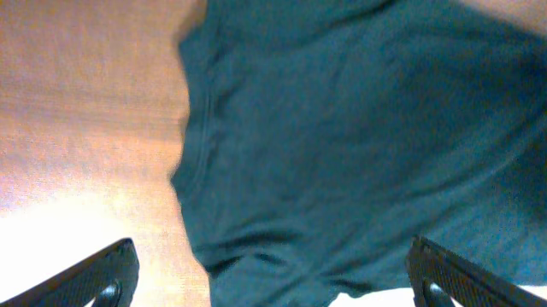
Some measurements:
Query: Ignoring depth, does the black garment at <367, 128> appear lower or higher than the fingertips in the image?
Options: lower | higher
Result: higher
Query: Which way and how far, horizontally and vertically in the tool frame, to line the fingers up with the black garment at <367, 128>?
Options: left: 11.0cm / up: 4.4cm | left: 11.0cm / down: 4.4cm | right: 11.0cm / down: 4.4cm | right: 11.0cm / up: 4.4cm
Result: right: 11.0cm / down: 4.4cm
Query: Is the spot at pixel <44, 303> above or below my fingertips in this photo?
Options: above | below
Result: below
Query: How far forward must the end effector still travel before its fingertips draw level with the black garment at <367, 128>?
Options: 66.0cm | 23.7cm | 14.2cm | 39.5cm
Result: 23.7cm
